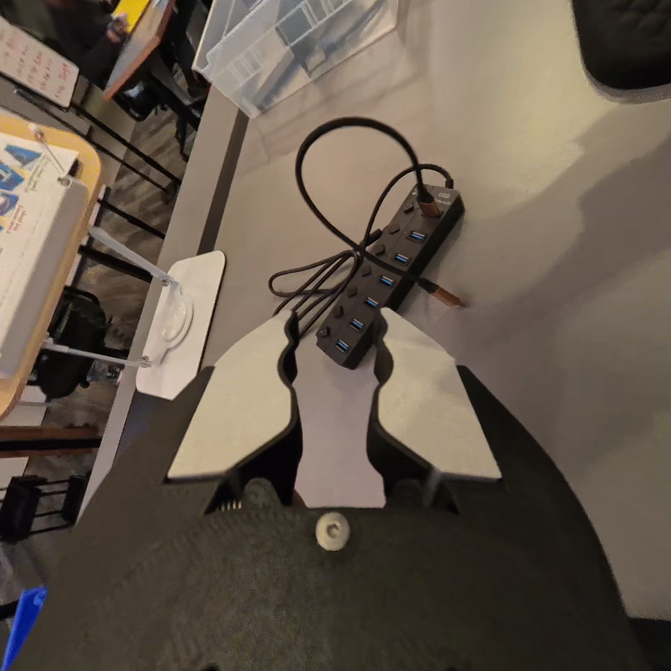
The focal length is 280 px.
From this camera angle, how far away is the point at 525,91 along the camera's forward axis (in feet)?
0.785

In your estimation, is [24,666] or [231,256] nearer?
[24,666]

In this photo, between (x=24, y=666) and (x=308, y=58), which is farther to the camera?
(x=308, y=58)

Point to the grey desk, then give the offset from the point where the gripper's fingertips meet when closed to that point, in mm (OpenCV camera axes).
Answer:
(508, 218), offset (135, -81, 77)

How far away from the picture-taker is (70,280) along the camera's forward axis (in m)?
3.500

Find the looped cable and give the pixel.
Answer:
(326,203)

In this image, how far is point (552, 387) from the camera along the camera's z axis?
0.178m

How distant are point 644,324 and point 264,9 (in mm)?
499

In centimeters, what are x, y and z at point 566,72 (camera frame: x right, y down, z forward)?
(18.5, -21.1, 22.5)

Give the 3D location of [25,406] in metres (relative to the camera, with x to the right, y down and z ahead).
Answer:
(-3.125, 0.713, 2.836)

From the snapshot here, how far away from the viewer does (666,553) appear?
5.41 inches

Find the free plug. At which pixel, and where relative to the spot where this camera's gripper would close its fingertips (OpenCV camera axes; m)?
[445, 295], offset (0.081, -0.019, 0.067)

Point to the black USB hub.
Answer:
(390, 277)

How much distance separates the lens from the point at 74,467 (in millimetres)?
2254

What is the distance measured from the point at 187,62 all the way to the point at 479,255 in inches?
131.00

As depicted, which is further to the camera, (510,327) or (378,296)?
(378,296)

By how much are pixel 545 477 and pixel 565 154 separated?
0.837 ft

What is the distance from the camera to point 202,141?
0.590 m

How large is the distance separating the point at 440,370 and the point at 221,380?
0.068m

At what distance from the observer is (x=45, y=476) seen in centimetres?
251.6

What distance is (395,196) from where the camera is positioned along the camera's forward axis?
283mm
